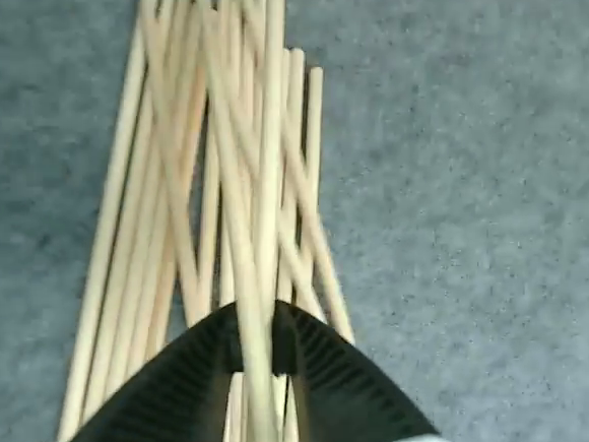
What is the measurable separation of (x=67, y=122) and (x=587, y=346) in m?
0.245

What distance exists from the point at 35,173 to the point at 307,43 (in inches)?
4.83

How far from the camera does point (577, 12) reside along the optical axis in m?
0.234

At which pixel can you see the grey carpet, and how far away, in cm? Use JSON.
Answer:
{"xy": [469, 188], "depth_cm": 21.0}

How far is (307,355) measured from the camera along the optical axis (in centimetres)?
10.8

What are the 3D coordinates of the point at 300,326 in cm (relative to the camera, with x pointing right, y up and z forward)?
(0.1, -2.8, 12.1)

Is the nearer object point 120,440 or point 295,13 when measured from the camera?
point 120,440

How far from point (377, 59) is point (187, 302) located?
0.134 m

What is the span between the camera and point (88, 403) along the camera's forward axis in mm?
159

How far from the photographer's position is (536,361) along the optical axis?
0.671 feet

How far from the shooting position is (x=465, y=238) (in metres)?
0.206

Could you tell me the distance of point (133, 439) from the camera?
0.079 meters

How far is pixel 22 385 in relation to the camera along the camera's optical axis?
6.47 inches

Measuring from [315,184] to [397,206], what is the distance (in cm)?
3.9

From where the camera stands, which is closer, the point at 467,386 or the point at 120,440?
the point at 120,440

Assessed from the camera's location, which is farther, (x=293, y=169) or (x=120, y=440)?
(x=293, y=169)

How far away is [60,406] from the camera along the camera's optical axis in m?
0.166

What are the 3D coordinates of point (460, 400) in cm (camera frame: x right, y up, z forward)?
(7.1, -7.7, 19.5)

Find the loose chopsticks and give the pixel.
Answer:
[205,138]
